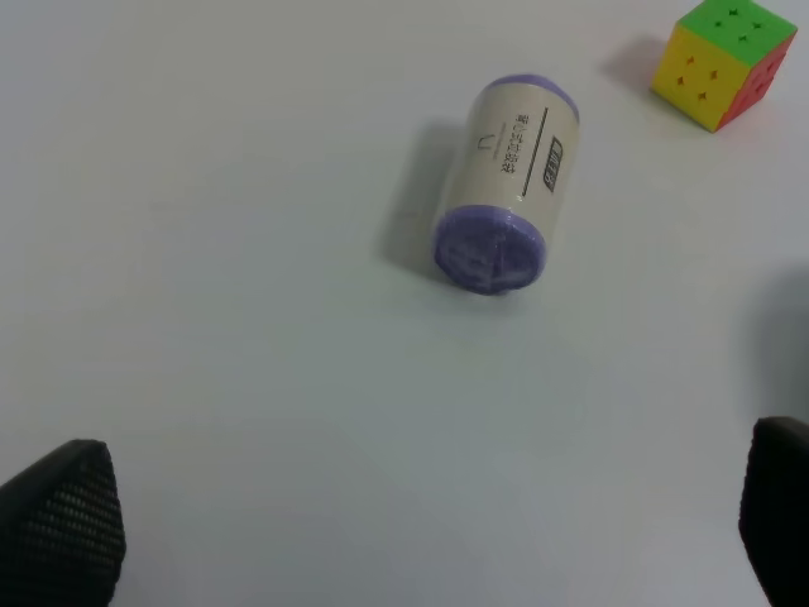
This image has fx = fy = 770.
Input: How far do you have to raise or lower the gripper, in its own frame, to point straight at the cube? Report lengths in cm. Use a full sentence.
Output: Viewed through the wrist-mounted camera, the cube is displaced vertically from the gripper's boresight by 2.1 centimeters up.
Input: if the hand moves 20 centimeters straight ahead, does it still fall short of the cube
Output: Yes.
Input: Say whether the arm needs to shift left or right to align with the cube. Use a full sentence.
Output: To line up with the cube, the gripper must shift right.
